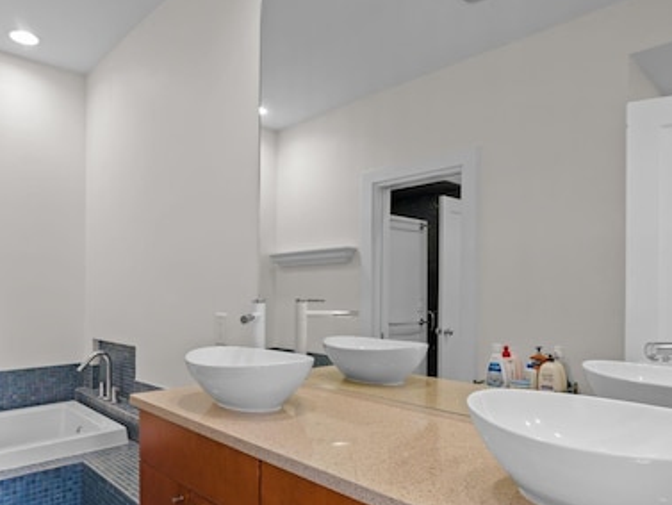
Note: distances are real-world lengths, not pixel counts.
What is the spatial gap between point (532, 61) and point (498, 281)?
1.84 feet

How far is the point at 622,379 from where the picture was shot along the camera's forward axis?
114 centimetres

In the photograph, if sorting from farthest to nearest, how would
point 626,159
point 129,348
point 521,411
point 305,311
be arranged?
point 129,348, point 305,311, point 626,159, point 521,411

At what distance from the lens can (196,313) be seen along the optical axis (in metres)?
2.28

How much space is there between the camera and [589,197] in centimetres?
123

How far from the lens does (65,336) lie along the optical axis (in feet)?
10.5

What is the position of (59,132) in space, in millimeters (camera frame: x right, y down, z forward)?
(-1855, -792, 3236)

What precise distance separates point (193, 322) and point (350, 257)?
3.21ft

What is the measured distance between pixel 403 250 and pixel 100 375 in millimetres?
2425

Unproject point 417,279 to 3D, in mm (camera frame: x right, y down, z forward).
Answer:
(241, 85, 1522)

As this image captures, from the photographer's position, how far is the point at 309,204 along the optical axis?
1.85 metres

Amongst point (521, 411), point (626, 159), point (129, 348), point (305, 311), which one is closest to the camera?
point (521, 411)

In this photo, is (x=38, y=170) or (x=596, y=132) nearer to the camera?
(x=596, y=132)

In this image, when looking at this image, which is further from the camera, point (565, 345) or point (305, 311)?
point (305, 311)

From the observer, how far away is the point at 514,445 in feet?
2.42

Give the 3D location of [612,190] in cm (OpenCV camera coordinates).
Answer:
(62, -14, 120)

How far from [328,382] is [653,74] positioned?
127 centimetres

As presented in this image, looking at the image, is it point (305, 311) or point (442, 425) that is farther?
point (305, 311)

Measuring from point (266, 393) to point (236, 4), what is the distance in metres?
1.69

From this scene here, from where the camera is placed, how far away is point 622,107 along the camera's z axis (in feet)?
3.91

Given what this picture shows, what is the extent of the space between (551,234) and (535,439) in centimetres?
69

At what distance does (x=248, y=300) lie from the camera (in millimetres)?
2002

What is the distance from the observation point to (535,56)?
133cm
